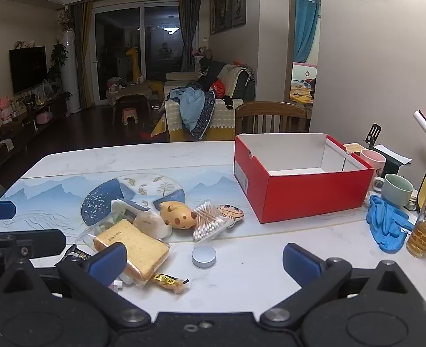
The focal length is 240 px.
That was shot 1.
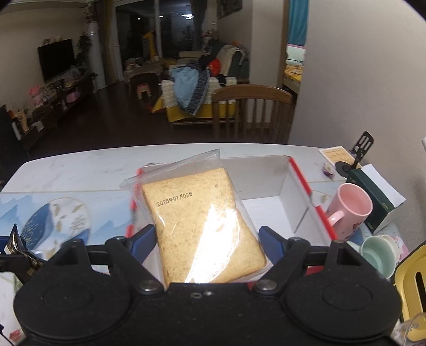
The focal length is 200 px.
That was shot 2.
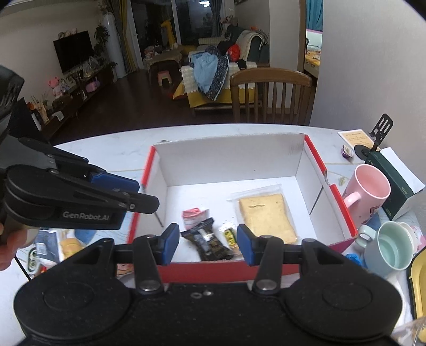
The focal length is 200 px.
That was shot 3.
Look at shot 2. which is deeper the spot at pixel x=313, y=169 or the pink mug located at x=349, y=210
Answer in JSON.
{"estimate": "spot at pixel x=313, y=169"}
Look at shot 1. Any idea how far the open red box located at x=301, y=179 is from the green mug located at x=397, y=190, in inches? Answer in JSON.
{"estimate_in": 11.1}
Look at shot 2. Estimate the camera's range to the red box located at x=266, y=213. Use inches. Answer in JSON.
{"estimate_in": 15.3}
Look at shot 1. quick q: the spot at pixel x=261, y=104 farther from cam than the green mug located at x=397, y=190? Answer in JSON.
{"estimate": true}
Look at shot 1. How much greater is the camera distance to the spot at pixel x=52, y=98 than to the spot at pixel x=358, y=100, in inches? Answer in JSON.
{"estimate_in": 98.1}
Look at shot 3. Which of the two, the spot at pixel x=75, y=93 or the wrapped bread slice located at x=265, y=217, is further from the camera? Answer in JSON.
{"estimate": "spot at pixel x=75, y=93"}
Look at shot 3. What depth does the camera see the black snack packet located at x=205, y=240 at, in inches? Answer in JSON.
{"estimate_in": 11.2}
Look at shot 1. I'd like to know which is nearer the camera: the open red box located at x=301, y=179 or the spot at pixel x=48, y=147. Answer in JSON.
{"estimate": "open red box located at x=301, y=179"}
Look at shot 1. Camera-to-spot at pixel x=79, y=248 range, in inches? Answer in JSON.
{"estimate_in": 15.5}
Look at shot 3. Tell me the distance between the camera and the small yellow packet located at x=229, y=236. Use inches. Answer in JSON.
{"estimate_in": 11.9}
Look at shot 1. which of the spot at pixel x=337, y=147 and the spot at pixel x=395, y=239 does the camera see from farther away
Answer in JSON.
{"estimate": "spot at pixel x=337, y=147"}
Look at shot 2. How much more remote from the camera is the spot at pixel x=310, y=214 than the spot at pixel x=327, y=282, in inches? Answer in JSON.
{"estimate_in": 9.3}
